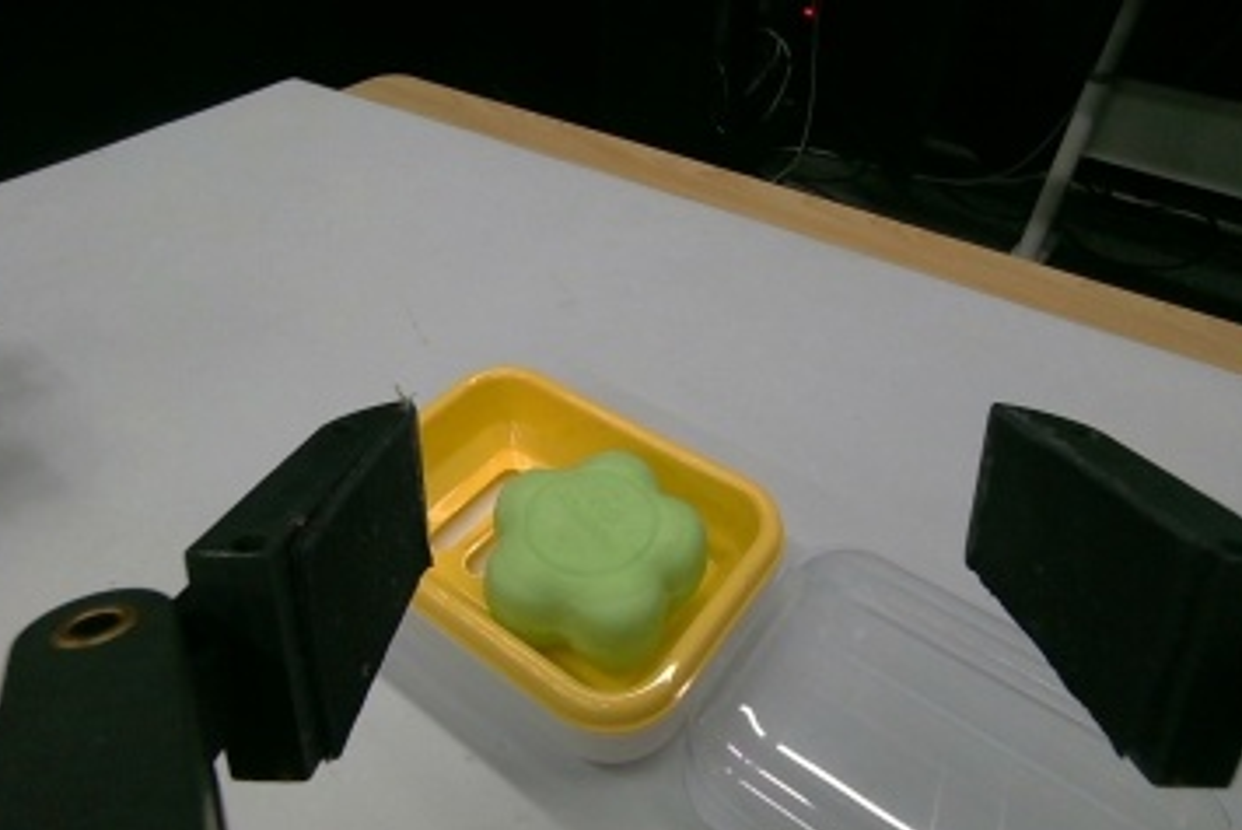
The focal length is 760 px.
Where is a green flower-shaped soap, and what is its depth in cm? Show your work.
Location: (593, 569)
Edges: (494, 522), (695, 585)
Apparent size = √((695 - 494)² + (585 - 522)²) = 211 px
True size ≈ 6.0 cm
Depth = focal length · true size / apparent size = 760 · 6.0 / 211 = 21.6 cm
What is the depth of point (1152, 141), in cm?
135.2
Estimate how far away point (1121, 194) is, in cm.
171.1
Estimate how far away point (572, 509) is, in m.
0.220
